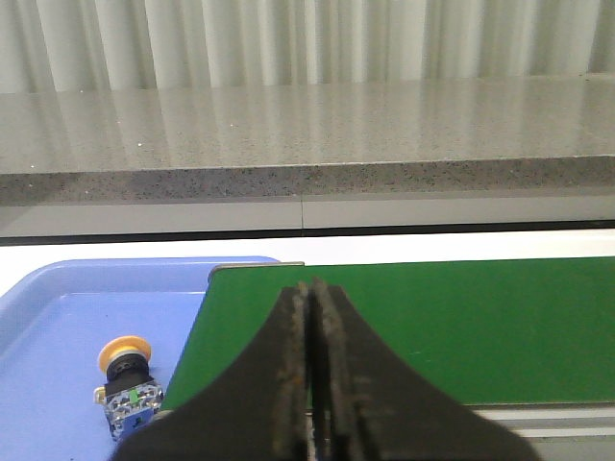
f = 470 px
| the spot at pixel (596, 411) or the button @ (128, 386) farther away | button @ (128, 386) |
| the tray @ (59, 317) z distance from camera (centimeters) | 45.3 |
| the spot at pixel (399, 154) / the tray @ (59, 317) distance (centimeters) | 40.8 |
